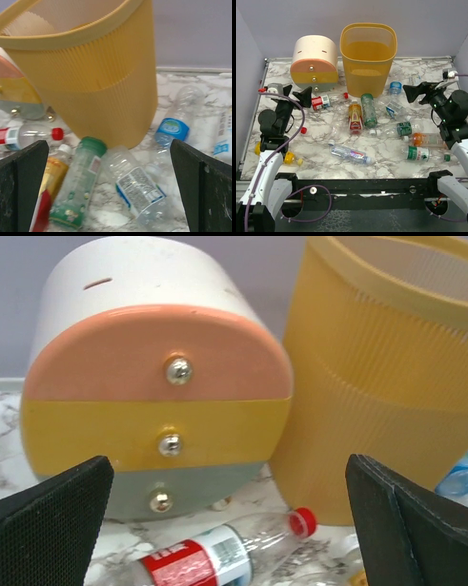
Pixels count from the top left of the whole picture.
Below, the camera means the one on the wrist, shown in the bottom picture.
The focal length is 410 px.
sideways offset the red-labelled bottle at pixel column 207, row 569 vs gripper
1. right: 3 cm 2. left: 3 cm
2. left: 3 cm

How far ahead of your fingertips is the red-labelled bottle at pixel column 207, row 569, counting only the way the gripper faces?
1. 10 cm 2. 3 cm 3. 6 cm 4. 4 cm
4. 4 cm

